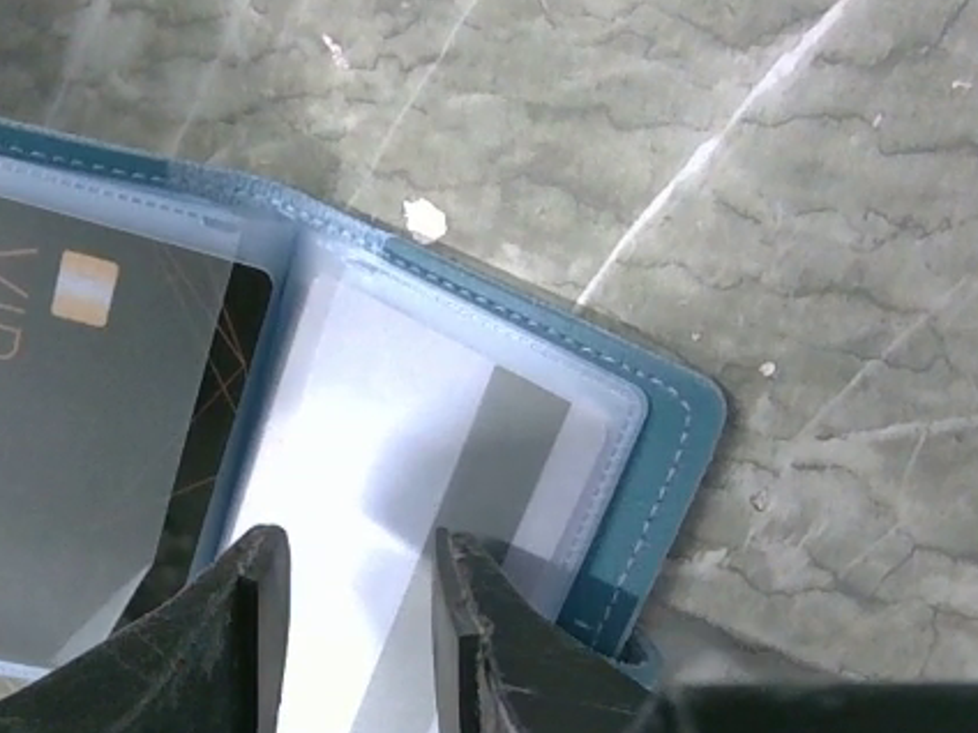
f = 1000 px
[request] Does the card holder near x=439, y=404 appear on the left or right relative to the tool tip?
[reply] right
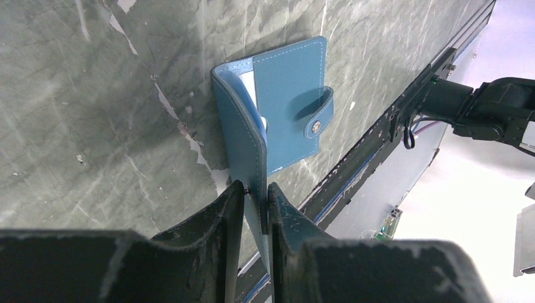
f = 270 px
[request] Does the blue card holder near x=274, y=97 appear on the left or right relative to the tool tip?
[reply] right
